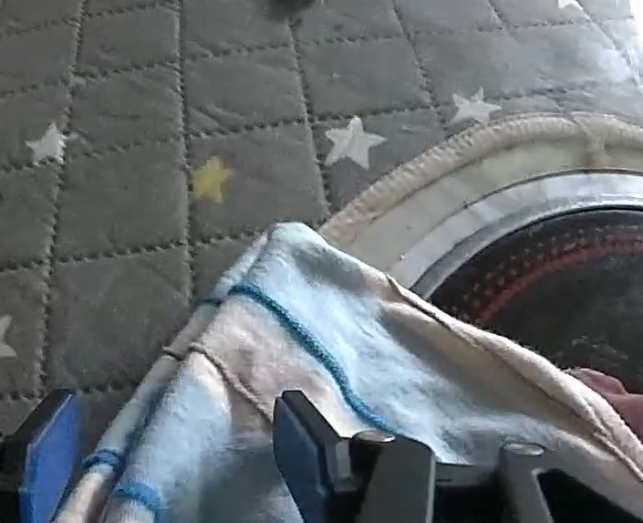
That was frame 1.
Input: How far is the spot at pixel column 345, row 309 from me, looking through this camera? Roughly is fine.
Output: 21 cm.
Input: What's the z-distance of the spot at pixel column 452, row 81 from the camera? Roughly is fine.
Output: 30 cm.
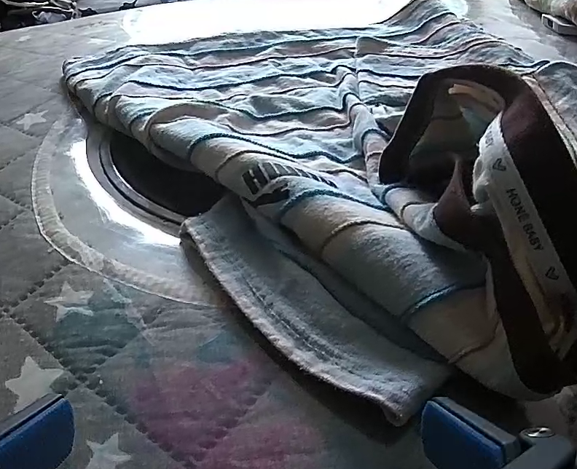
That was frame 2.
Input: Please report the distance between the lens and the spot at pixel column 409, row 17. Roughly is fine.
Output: 49 cm.
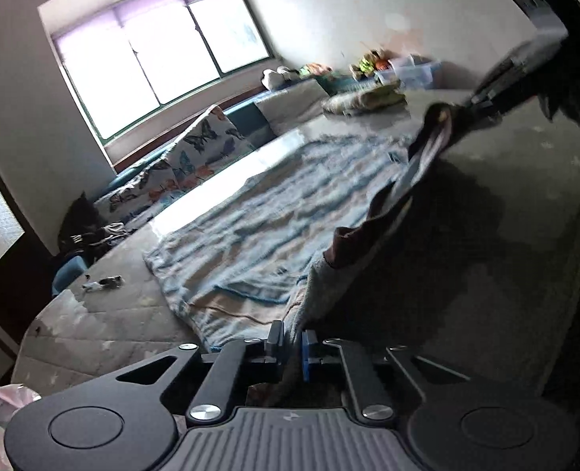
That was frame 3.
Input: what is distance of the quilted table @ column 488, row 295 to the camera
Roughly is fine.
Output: 17 cm.
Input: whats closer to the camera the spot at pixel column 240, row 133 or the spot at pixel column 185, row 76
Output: The spot at pixel column 240, row 133.
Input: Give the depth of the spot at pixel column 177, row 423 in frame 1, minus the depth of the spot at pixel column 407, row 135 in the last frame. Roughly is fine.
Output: -27 cm.
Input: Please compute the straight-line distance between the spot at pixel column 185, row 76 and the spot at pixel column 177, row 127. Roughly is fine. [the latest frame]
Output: 81 cm.
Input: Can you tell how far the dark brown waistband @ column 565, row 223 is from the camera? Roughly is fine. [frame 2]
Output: 15 cm.
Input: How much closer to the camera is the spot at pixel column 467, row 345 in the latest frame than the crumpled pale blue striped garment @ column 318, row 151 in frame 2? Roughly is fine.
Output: 15 cm.
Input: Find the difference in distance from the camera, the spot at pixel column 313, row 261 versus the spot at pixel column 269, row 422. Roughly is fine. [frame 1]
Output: 3 cm.
